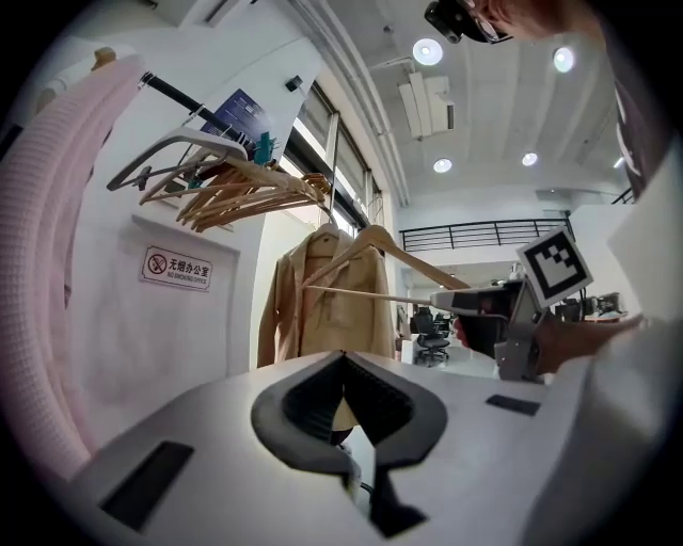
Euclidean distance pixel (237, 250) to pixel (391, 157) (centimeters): 438
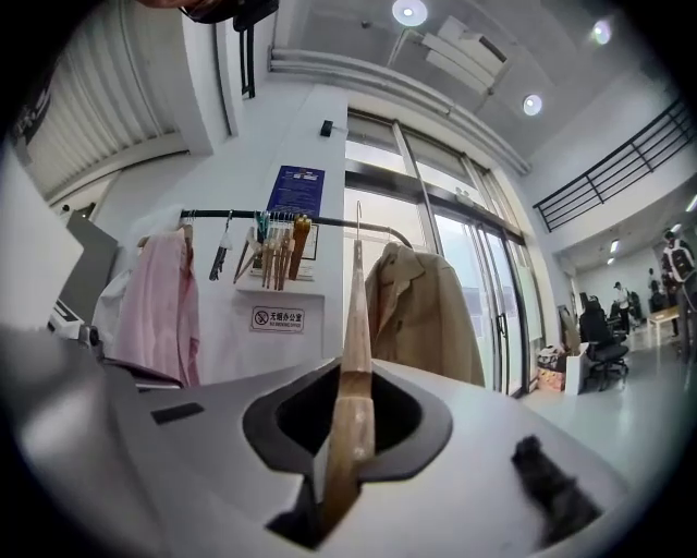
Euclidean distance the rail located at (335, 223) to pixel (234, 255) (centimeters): 58
